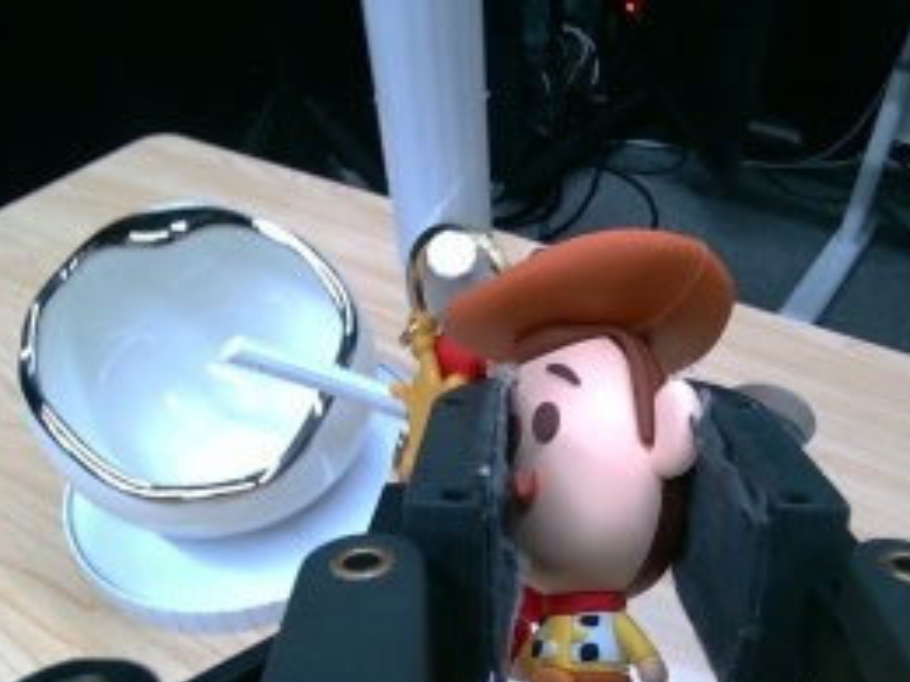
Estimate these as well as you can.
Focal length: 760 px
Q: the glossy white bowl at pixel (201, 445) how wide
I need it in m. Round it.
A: 0.13 m
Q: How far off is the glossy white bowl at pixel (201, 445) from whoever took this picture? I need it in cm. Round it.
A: 34 cm
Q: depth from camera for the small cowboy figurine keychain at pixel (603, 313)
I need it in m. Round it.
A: 0.10 m
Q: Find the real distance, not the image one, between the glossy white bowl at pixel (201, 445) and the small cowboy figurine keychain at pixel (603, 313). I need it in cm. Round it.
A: 29 cm
